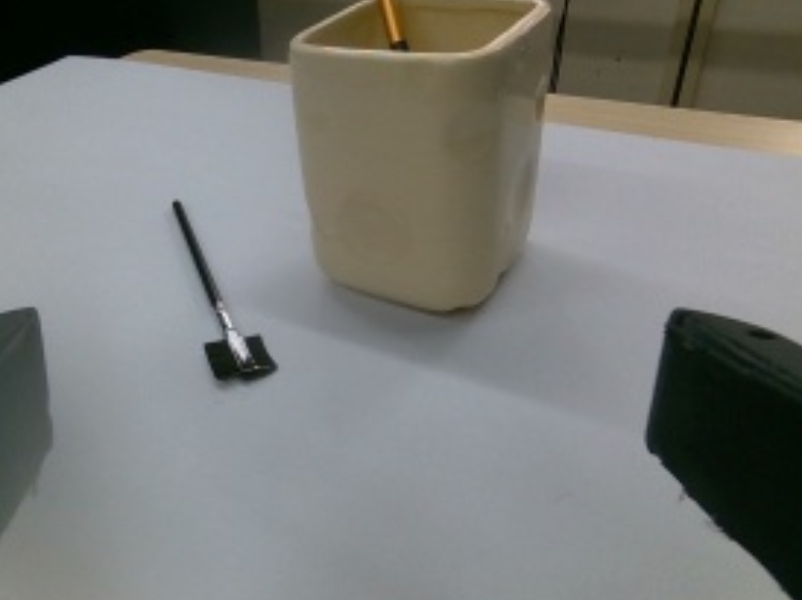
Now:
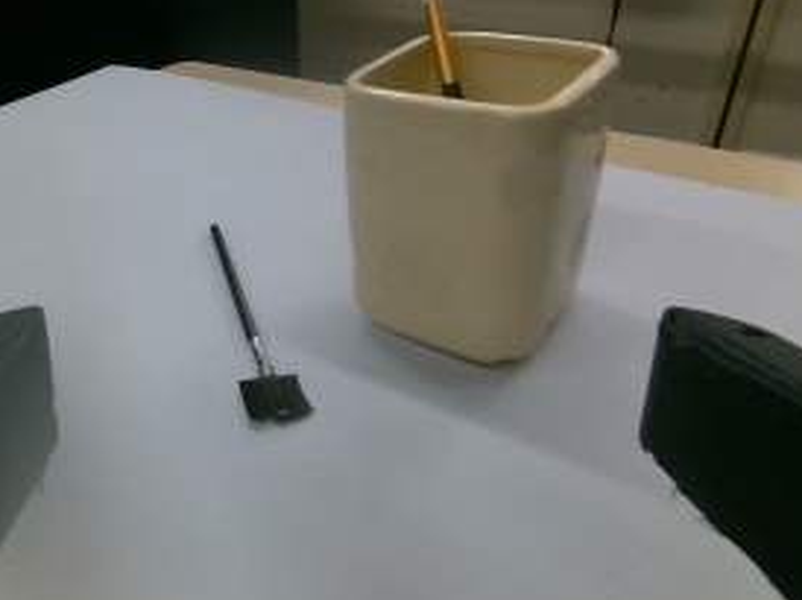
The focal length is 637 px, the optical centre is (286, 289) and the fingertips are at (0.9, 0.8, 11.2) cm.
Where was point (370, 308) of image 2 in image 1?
[329, 268]
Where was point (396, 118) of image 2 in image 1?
[341, 73]
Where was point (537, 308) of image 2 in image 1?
[488, 256]
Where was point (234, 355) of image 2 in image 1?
[199, 320]
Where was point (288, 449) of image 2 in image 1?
[255, 405]
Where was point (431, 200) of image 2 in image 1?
[379, 152]
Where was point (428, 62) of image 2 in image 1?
[376, 23]
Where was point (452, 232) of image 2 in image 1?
[400, 183]
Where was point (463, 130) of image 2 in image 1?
[404, 81]
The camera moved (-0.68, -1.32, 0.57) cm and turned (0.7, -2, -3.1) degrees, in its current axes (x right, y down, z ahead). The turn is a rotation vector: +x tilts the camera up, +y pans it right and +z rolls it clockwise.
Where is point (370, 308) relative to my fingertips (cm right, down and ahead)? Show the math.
In image 1: (329, 268)
Lens distortion: small
Without the rotation = (329, 268) rotated by (-0.7, 2, 3.1) degrees = (352, 279)
Disparity in y = 279 - 308 = -29 px
Pixels from centre = 279 - 289 = -10 px
Depth = (focal length × move down - pixels from centre × move ahead) / disparity = (637 × (-1.32) - (-10) × 0.57) / (-29) = (-840.84 - (-5.7)) / (-29) = -835.14 / (-29) = 28.8 cm
Right of the camera = (x - centre x) × depth / focal length = (370 - 286) × 28.8 / 637 = 3.8 cm
Down from the camera = (y - centre y) × depth / focal length = (308 - 289) × 28.8 / 637 = 0.9 cm
From the fingertips = (right, down, depth) - fingertips = (3.8, 0.9, 28.8) - (0.9, 0.8, 11.2) = (2.9, 0.1, 17.6) cm
Between the fingers? no
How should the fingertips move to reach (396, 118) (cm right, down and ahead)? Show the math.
In image 1: (341, 73)
Lens distortion: small
Without the rotation = (341, 73) rotated by (-0.7, 2, 3.1) degrees = (375, 85)
Disparity in y = 85 - 118 = -33 px
Pixels from centre = 85 - 289 = -204 px
Depth = (focal length × move down - pixels from centre × move ahead) / disparity = (637 × (-1.32) - (-204) × 0.57) / (-33) = (-840.84 - (-116.28)) / (-33) = -724.56 / (-33) = 22.0 cm
Right of the camera = (x - centre x) × depth / focal length = (396 - 286) × 22.0 / 637 = 3.8 cm
Down from the camera = (y - centre y) × depth / focal length = (118 - 289) × 22.0 / 637 = -5.9 cm
From the fingertips = (right, down, depth) - fingertips = (3.8, -5.9, 22.0) - (0.9, 0.8, 11.2) = (2.9, -6.7, 10.8) cm
Between the fingers? no
